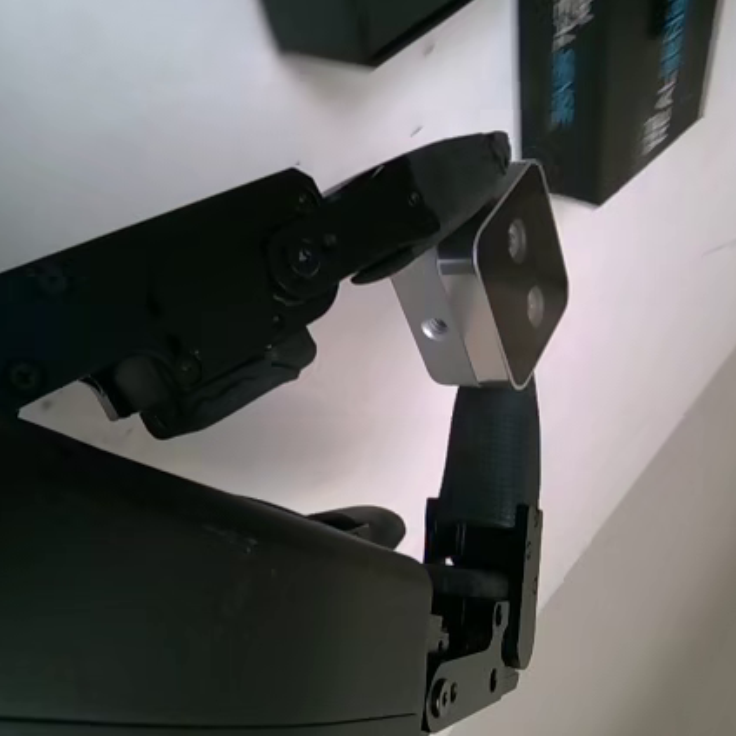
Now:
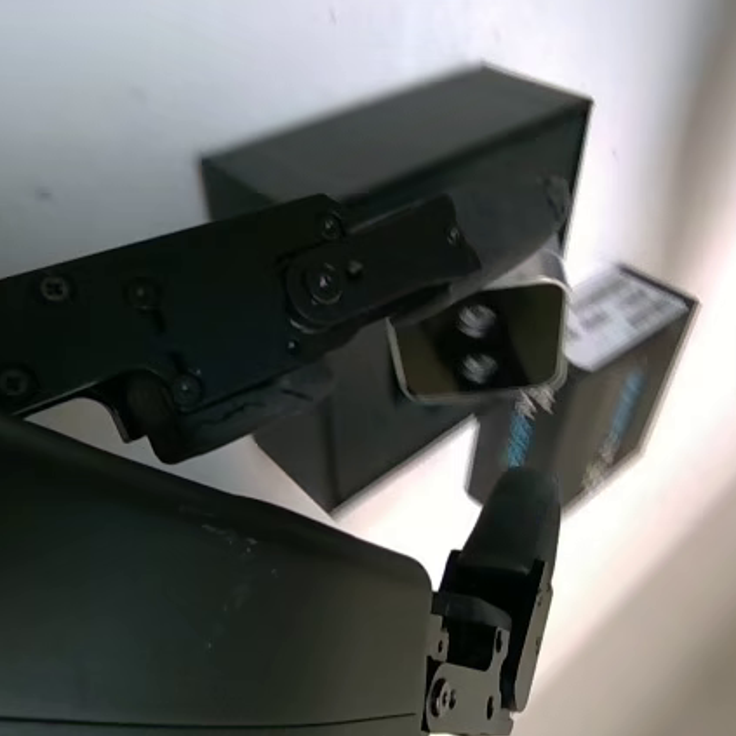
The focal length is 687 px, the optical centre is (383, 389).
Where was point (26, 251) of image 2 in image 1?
out of view
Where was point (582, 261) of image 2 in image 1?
out of view
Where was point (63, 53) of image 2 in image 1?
out of view
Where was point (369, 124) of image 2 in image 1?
out of view
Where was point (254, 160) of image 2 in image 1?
out of view
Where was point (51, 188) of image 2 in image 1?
out of view
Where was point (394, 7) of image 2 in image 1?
out of view
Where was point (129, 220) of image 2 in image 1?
out of view
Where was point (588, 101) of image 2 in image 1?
out of view
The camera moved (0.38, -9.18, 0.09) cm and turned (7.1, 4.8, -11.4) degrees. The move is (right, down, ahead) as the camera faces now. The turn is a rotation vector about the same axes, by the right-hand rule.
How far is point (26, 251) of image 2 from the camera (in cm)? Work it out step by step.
Same point in image 1: out of view, so can't triangulate
Estimated depth ≈ 12.9 cm
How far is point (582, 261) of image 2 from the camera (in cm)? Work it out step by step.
Same point in image 1: out of view, so can't triangulate
Estimated depth ≈ 27.6 cm
